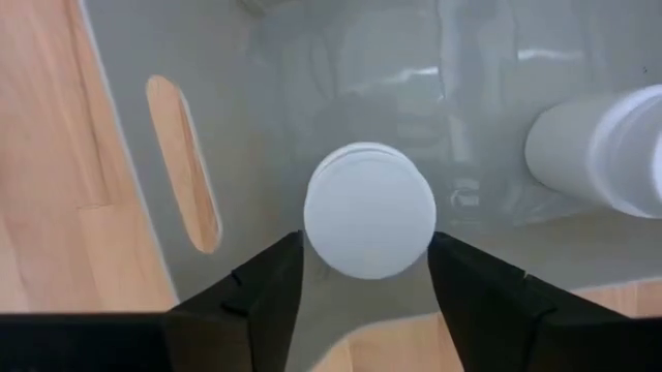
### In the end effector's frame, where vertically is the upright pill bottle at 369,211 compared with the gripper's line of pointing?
Approximately 0.7 inches up.

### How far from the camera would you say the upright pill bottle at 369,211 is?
That's 3.6 inches.

